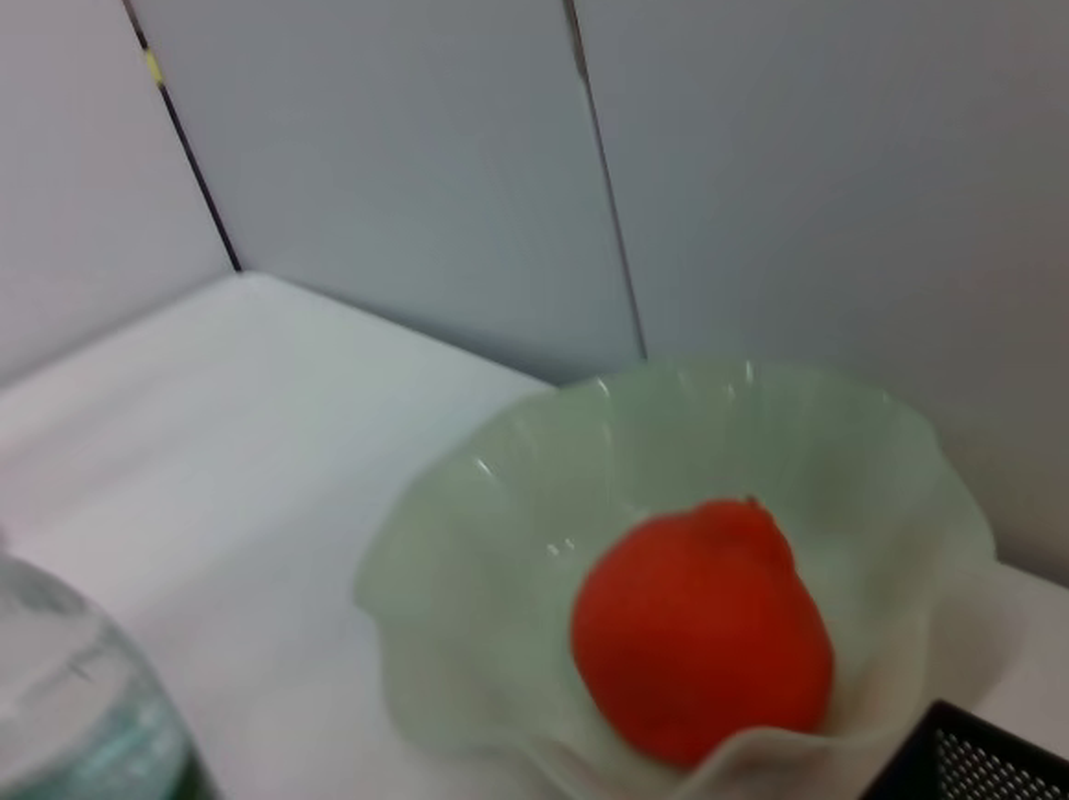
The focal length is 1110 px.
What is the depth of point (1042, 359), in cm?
37.1
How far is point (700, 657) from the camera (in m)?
0.345
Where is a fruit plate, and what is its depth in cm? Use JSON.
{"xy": [471, 571], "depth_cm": 45.1}
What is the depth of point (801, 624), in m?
0.353
